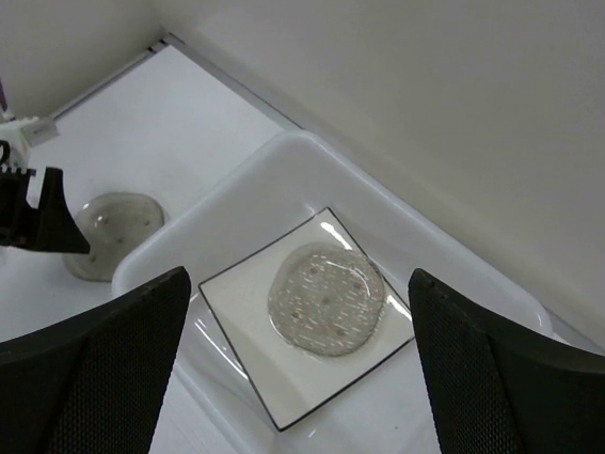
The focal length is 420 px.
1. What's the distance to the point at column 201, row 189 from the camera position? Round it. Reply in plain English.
The point at column 201, row 189 appears at a camera distance of 0.66 metres.
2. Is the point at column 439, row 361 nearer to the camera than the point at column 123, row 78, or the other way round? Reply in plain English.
Of the point at column 123, row 78 and the point at column 439, row 361, nearest the camera position is the point at column 439, row 361.
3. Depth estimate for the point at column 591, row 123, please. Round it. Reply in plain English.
From the lens, the point at column 591, row 123 is about 0.33 metres away.
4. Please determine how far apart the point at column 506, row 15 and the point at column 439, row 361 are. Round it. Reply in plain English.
A string stretched from the point at column 506, row 15 to the point at column 439, row 361 would measure 0.31 metres.
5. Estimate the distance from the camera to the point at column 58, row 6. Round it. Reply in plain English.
The distance between the lens and the point at column 58, row 6 is 0.70 metres.
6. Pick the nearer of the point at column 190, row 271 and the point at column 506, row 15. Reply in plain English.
Depth-wise, of the point at column 190, row 271 and the point at column 506, row 15, the nearer is the point at column 506, row 15.
